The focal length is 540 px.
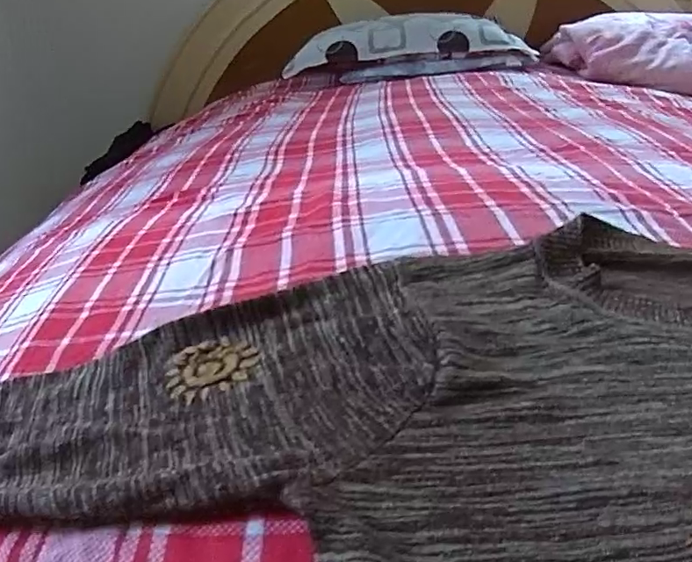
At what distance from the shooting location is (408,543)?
0.171m

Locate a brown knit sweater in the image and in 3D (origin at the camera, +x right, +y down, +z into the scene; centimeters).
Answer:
(612,471), at (10.6, 6.9, 18.3)

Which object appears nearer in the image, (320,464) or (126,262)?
(320,464)

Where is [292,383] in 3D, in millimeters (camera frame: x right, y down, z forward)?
(-27, 52, 268)

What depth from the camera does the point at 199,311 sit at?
1.193 ft

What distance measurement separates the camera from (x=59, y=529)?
0.201m

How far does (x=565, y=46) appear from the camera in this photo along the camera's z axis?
1.235m

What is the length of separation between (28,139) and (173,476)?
1.946m

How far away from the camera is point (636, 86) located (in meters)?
1.073

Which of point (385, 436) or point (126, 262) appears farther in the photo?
point (126, 262)

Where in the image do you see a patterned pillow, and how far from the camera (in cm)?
[404, 46], 127.1 cm

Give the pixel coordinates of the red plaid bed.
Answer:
(349,190)

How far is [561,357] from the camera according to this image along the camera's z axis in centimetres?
24.9

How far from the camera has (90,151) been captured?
1787mm

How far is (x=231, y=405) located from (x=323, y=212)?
0.244 meters

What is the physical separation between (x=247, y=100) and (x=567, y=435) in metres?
1.326

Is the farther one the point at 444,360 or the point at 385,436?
the point at 444,360

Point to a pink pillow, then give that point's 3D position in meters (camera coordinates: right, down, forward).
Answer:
(667, 54), at (0.767, -0.613, 1.070)

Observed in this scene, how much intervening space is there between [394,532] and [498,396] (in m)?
0.085

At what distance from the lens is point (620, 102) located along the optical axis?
866 mm

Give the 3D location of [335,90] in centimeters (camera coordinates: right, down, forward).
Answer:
(-2.4, -47.5, 126.5)
